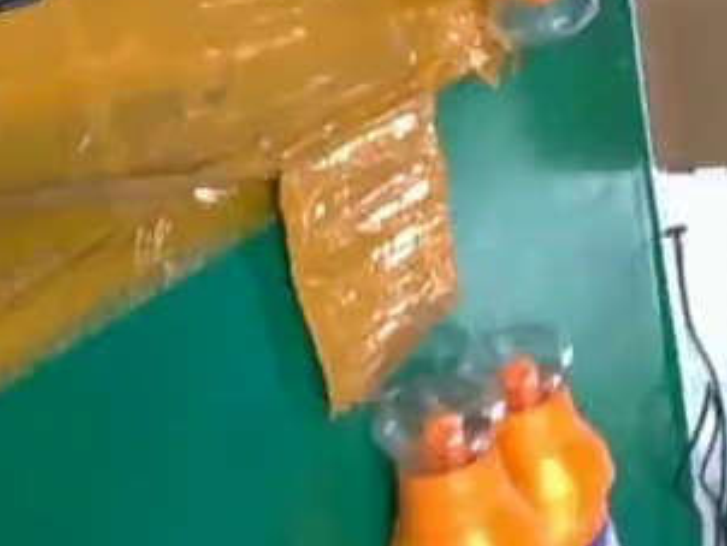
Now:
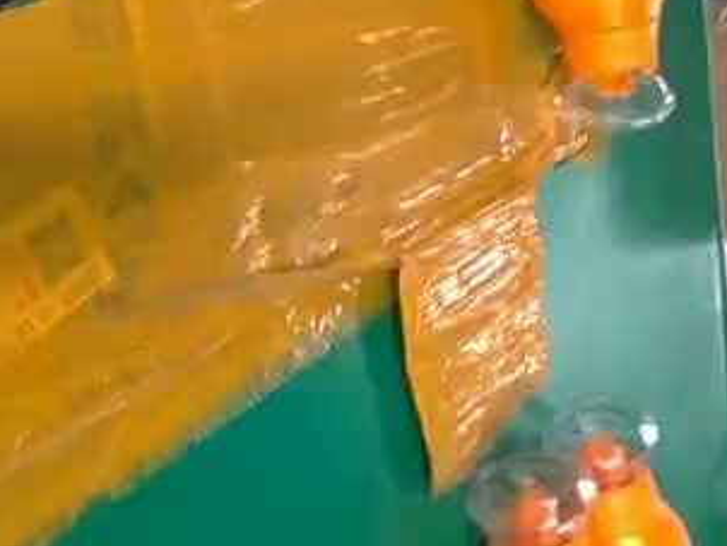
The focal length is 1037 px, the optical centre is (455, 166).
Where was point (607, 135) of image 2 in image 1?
[514, 54]
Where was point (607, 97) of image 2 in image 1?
[513, 11]
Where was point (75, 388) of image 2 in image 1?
out of view
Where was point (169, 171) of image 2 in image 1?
[1, 64]
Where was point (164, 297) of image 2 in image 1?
[3, 198]
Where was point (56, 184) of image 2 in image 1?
out of view
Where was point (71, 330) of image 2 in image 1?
out of view
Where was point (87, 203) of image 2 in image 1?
out of view
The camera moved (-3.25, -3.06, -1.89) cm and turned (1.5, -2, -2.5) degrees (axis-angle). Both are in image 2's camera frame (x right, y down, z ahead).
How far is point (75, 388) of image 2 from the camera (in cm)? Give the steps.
In image 1: out of view, so can't triangulate
Depth by eye ≈ 30.9 cm
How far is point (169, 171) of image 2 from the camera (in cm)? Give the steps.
In image 1: (1, 64)
Lens distortion: small
Without the rotation = (1, 64) rotated by (-1.5, 2, 2.5) degrees = (49, 74)
Shift in x = 49 - 169 = -120 px
Pixels from centre = 49 - 455 = -406 px
Depth = (focal length * move right - pixels from centre * move ahead) / shift = (1037 * (-3.25) - (-406) * (-1.89)) / (-120) = (-3370.25 - 767.34) / (-120) = -4137.59 / (-120) = 34.5 cm
